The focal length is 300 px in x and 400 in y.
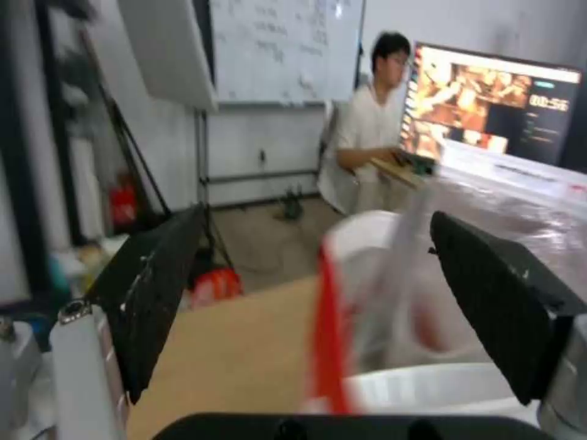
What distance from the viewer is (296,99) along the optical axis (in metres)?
2.834

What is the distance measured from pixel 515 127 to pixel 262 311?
117.3cm

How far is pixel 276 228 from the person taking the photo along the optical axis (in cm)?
279.8

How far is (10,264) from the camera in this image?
0.601m

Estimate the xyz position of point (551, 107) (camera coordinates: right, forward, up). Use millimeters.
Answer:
(978, 1118, 320)

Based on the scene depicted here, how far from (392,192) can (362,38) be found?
172.1cm

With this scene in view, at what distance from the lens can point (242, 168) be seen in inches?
114.60

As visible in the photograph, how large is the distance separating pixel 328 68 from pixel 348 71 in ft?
0.833

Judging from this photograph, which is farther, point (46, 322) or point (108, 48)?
point (108, 48)

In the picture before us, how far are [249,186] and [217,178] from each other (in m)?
0.335

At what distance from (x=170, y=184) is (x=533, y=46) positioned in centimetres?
437.4

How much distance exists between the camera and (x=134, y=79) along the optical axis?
225.1 centimetres

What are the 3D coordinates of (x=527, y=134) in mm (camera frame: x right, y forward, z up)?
(923, 1159, 250)

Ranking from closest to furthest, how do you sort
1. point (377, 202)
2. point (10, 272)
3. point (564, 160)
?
point (10, 272)
point (564, 160)
point (377, 202)

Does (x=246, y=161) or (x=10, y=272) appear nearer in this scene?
(x=10, y=272)

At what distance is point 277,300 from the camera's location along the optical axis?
2.177 ft

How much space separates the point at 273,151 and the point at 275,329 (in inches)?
99.79

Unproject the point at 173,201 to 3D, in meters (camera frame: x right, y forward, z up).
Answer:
(-1.087, 2.668, 0.120)

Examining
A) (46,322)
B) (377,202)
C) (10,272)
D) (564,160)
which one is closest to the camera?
(46,322)

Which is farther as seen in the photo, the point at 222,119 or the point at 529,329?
the point at 222,119

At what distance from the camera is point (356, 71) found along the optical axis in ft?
10.089

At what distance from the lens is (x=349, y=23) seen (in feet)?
9.433

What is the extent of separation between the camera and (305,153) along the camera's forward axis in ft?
10.596
